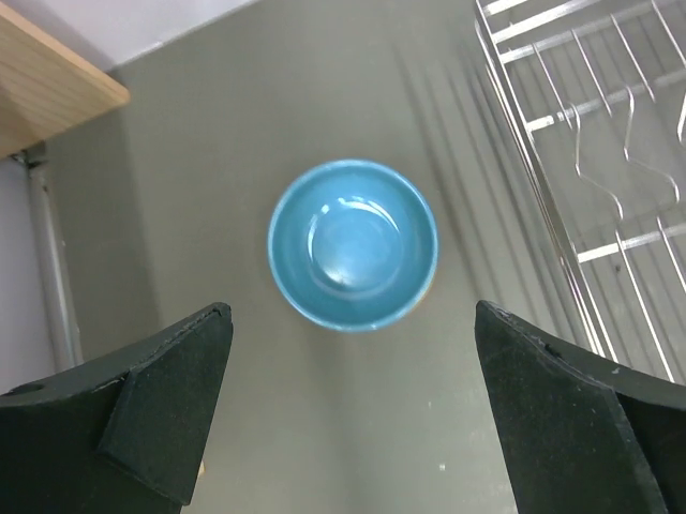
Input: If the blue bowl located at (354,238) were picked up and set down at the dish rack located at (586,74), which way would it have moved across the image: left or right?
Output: right
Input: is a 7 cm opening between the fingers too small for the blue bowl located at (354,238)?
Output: yep
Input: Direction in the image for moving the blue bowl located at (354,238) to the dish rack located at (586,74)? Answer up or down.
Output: up
